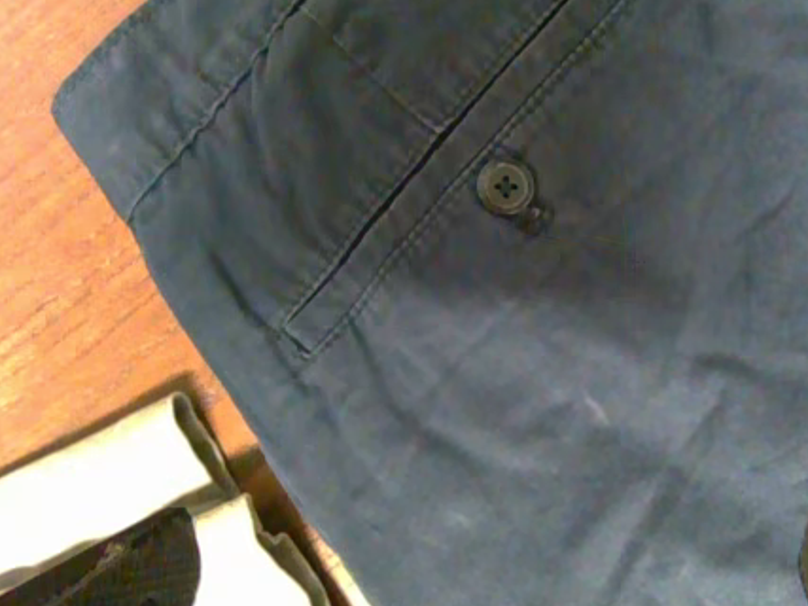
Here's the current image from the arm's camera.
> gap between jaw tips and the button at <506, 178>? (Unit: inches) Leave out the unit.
4.1
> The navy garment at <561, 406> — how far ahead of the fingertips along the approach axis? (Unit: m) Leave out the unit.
0.071
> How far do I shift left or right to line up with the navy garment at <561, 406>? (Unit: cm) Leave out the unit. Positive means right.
1.8
